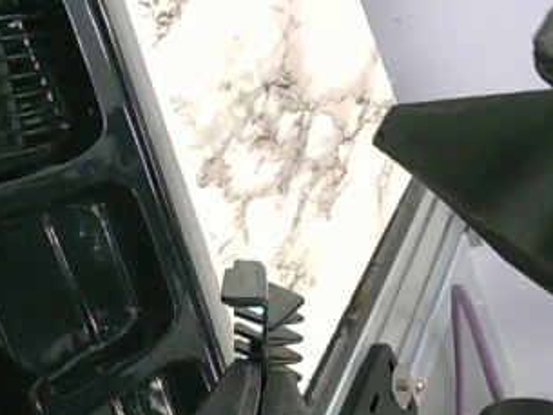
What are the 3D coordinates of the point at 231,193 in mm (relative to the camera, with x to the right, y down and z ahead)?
(-22, -6, 354)

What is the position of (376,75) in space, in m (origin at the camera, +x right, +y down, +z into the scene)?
(0.071, -0.093, 0.520)

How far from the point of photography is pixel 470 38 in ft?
1.763

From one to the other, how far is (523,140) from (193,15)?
0.193 meters

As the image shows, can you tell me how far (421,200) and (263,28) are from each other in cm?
21.4

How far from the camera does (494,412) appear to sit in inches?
13.46

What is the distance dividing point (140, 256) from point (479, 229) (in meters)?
0.104

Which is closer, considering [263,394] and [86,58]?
[263,394]

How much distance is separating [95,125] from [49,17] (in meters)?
0.031

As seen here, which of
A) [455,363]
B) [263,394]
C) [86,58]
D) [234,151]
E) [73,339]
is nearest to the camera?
[263,394]

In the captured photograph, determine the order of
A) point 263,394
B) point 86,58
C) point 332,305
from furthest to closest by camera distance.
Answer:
point 332,305
point 86,58
point 263,394

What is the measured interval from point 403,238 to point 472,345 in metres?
0.139

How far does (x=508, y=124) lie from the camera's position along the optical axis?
0.690ft

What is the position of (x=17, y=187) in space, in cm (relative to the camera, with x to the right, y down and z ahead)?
(-6.7, -0.5, 18.8)

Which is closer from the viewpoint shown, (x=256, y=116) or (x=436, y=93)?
(x=256, y=116)

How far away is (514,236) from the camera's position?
8.26 inches

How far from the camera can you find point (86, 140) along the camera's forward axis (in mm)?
209

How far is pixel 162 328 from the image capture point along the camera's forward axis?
220 millimetres

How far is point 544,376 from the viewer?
674 millimetres

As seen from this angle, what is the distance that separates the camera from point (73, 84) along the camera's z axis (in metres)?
0.210

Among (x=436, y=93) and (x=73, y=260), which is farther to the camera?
(x=436, y=93)

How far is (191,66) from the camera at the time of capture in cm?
34.3
